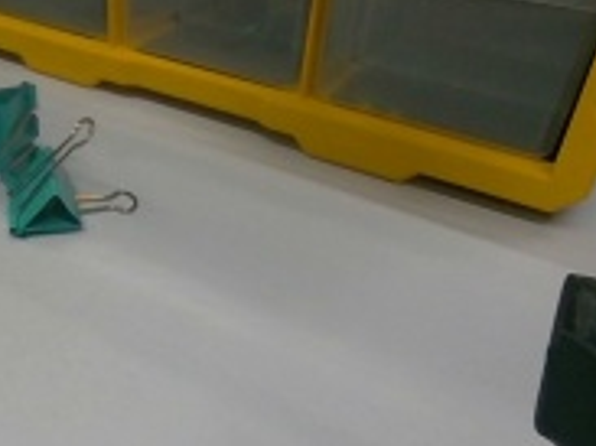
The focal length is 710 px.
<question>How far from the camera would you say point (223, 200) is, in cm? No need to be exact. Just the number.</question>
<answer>33</answer>
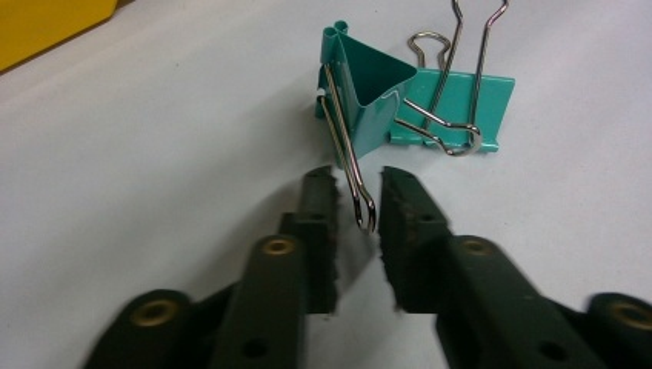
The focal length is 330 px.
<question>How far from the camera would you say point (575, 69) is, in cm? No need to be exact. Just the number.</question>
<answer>15</answer>
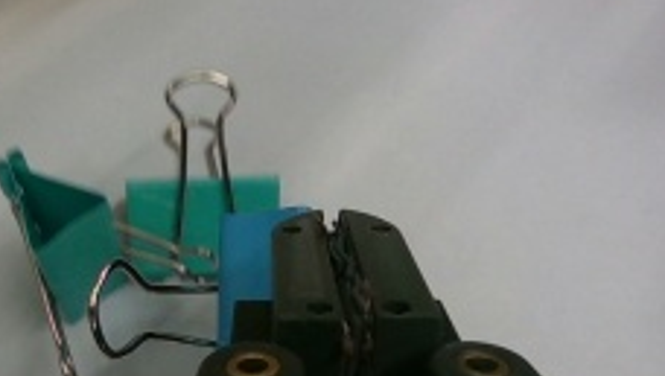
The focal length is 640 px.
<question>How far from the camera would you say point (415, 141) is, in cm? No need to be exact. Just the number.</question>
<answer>22</answer>
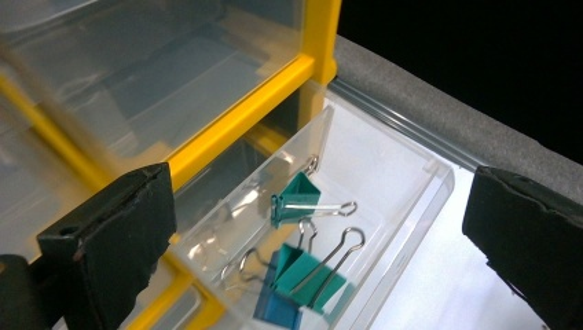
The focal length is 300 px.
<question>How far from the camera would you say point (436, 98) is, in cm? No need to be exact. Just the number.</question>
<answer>127</answer>
